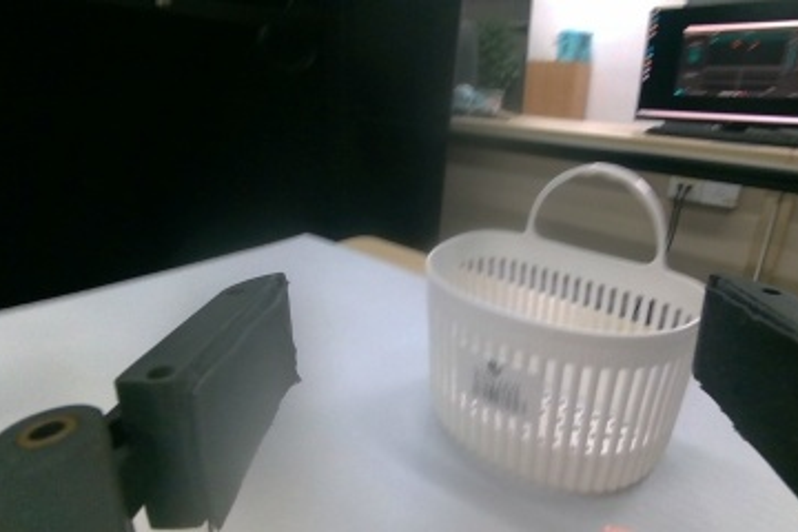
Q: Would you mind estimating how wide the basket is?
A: 16.4 cm
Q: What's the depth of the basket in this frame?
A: 21.9 cm
